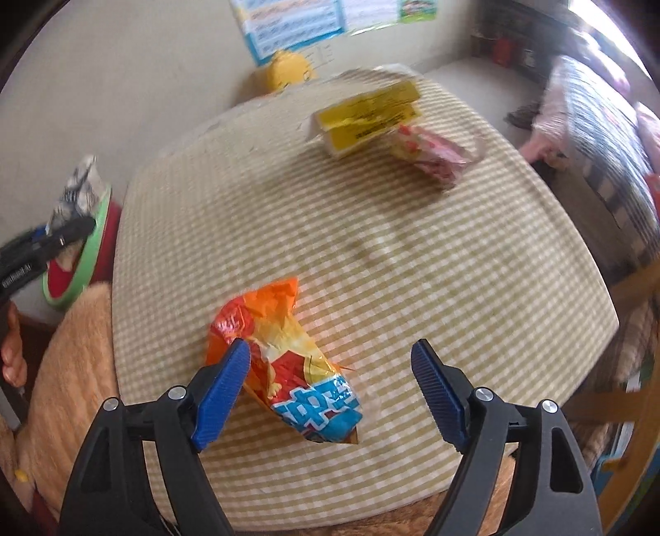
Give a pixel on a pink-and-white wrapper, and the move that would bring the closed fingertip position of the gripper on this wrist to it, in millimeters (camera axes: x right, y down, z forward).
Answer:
[433,155], offset (91, -147, 66)

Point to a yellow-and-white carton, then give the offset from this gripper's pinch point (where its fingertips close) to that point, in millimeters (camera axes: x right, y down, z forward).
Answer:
[367,116], offset (36, -197, 83)

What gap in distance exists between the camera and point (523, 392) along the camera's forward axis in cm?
14.2

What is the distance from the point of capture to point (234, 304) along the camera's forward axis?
18.0cm

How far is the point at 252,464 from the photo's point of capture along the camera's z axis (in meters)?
0.15

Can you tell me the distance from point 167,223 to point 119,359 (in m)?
0.17

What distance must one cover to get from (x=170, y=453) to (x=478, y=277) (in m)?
0.22

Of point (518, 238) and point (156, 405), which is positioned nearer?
point (156, 405)

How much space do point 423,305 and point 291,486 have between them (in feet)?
0.57

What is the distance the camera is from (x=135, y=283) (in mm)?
230

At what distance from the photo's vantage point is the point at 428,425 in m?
0.15

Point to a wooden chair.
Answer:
(635,280)

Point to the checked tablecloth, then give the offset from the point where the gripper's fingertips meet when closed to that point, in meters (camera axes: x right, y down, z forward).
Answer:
[413,248], offset (0.067, -0.061, 0.071)

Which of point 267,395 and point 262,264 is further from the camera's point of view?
point 262,264

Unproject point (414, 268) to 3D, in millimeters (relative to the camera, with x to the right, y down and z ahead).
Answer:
(67, -8, 194)

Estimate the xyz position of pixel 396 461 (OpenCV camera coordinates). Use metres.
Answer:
(0.047, 0.131, 0.142)

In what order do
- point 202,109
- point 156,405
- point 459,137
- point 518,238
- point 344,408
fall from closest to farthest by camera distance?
point 156,405 < point 344,408 < point 518,238 < point 459,137 < point 202,109

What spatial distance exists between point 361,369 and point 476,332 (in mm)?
93

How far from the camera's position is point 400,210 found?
0.21m

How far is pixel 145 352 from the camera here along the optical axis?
0.20 m

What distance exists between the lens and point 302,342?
5.38 inches
